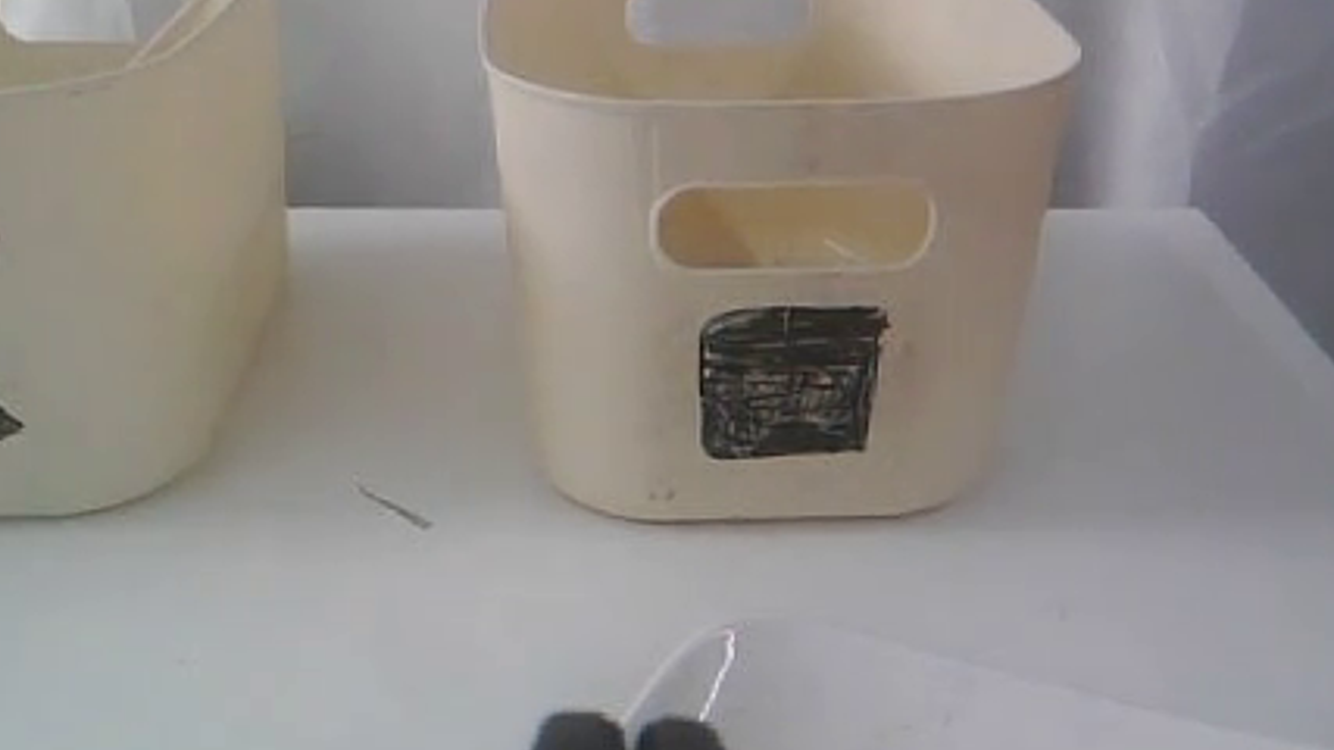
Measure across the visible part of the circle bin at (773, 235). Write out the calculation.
Actual span ≈ 14.5 cm
Edges: (511, 222), (1045, 212)
Apparent span = √((1045 − 511)² + (222 − 212)²) = 534 px
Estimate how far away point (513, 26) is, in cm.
52.9
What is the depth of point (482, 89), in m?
0.750
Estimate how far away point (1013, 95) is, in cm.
38.7
